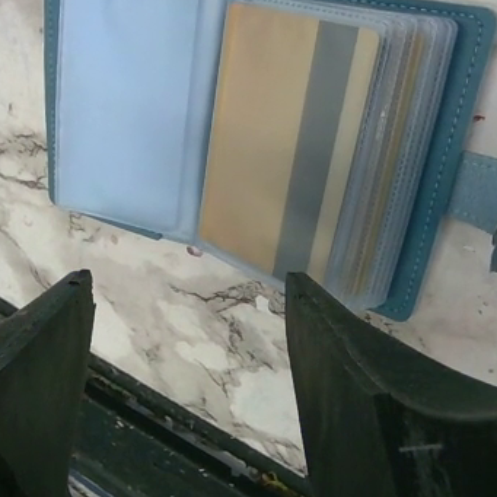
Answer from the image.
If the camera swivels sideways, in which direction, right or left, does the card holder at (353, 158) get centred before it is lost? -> right
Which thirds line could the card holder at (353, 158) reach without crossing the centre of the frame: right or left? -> right
